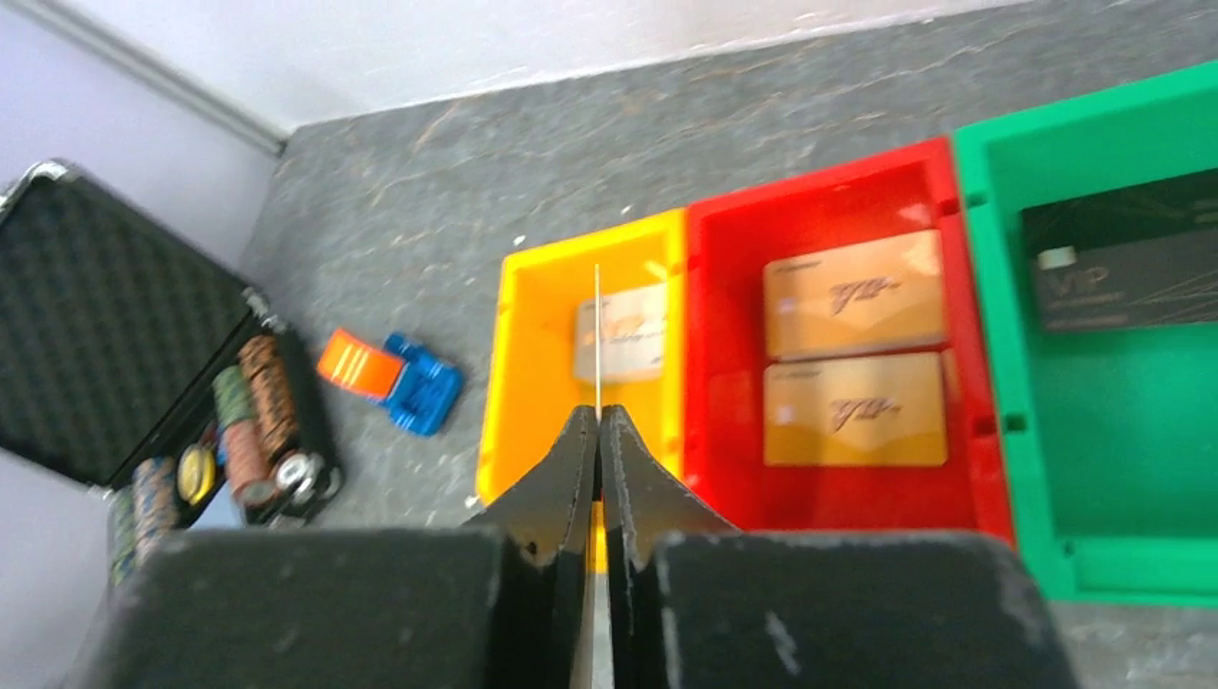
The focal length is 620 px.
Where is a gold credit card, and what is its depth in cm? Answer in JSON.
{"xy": [852, 408], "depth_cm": 31.1}
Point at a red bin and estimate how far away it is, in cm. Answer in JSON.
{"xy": [869, 200], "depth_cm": 28.8}
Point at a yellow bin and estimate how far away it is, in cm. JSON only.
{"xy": [637, 250], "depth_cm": 34.5}
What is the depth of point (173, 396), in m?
0.640
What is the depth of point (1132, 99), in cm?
22.3
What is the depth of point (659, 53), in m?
0.468
